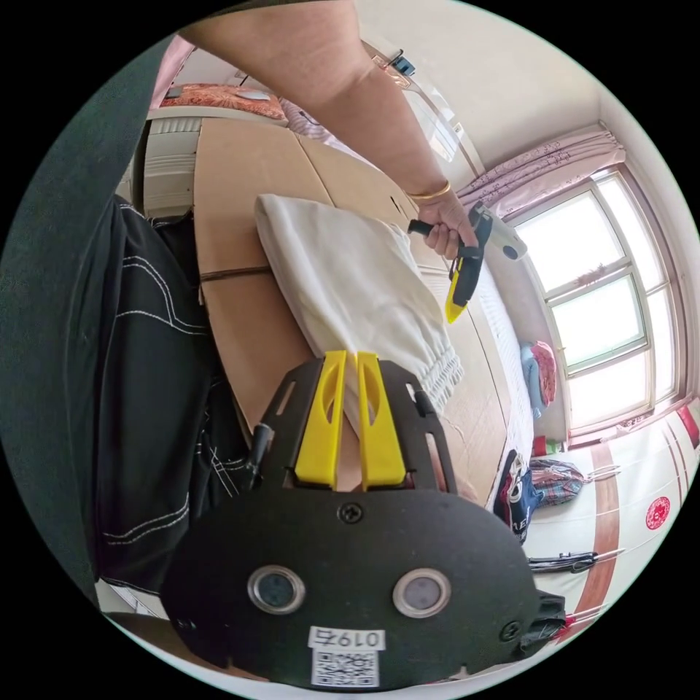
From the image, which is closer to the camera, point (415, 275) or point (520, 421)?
point (415, 275)

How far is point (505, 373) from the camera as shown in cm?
126.1

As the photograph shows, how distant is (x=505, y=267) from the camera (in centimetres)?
240.4

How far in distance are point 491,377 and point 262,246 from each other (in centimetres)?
110.8

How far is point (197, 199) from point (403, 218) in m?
0.81

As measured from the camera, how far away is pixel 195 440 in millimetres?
199

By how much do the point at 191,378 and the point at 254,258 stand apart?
0.21 meters

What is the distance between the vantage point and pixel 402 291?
40.8 cm

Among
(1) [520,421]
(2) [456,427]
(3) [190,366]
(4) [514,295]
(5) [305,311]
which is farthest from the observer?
(4) [514,295]

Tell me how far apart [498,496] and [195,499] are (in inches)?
43.35

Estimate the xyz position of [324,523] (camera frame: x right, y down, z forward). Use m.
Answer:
(-0.007, 0.045, 0.043)

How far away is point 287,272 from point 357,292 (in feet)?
0.39

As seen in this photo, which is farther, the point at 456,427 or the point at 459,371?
the point at 456,427

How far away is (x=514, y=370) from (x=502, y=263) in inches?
73.27

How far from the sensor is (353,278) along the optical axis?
334mm

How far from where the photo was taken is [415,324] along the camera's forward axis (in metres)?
0.40

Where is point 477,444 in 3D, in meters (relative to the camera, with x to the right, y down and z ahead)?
(0.467, 0.336, 0.633)

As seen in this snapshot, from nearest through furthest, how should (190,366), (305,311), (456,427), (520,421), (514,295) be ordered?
(190,366) < (305,311) < (456,427) < (520,421) < (514,295)

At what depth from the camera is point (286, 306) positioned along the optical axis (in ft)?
1.05

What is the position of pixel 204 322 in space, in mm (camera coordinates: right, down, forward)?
(-222, -47, 260)

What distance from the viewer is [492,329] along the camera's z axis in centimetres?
135.4

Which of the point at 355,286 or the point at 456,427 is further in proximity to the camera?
the point at 456,427

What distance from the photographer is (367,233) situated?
387 mm
